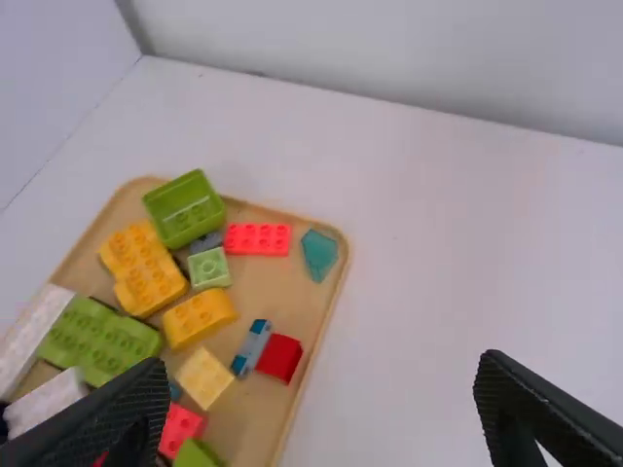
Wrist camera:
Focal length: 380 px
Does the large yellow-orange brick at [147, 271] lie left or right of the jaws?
Confirmed: left.
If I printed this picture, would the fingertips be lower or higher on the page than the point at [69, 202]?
In the picture, the fingertips appear lower than the point at [69, 202].
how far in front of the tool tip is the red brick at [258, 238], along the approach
About 26.4 centimeters, forward only.
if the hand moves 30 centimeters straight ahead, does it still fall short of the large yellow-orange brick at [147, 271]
no
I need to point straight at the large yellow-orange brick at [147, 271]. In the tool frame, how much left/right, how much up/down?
Move the gripper 15.9 centimeters to the left and 11.0 centimeters down.
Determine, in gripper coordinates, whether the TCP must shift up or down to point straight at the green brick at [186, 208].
To aim directly at the green brick at [186, 208], the end effector must shift, in its own frame, down.
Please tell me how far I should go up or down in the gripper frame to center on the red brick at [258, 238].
The gripper's vertical error to the red brick at [258, 238], expressed in its own frame, is 9.3 centimeters down.
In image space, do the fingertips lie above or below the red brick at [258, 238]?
The fingertips appear below the red brick at [258, 238] in the photo.
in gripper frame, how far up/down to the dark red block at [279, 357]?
For the arm to point straight at the dark red block at [279, 357], its up/down shift in the gripper's frame is 14.3 centimeters down.
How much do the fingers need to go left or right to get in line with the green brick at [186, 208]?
13.6 centimeters to the left, approximately.
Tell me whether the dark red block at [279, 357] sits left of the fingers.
yes
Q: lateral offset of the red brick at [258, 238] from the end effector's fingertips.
My estimate is 6.1 centimeters to the left.
